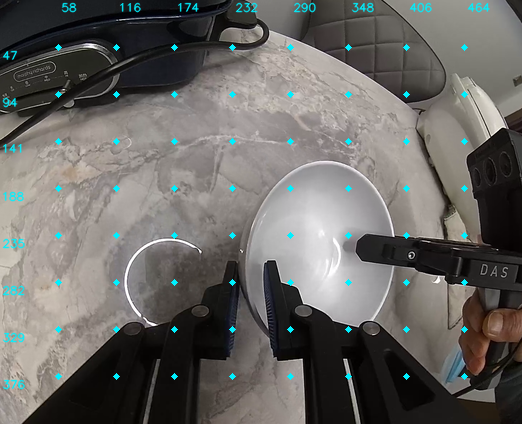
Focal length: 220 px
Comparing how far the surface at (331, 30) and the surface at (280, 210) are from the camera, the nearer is the surface at (280, 210).
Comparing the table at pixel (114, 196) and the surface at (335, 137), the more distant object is the surface at (335, 137).
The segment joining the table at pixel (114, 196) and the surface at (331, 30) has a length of 683mm.
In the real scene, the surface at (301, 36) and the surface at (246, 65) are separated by 501mm, point to point.
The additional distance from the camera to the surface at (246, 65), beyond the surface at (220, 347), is 159mm.
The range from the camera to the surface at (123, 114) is 159mm.
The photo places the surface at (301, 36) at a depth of 527mm.
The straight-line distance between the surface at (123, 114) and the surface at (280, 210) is 164mm.
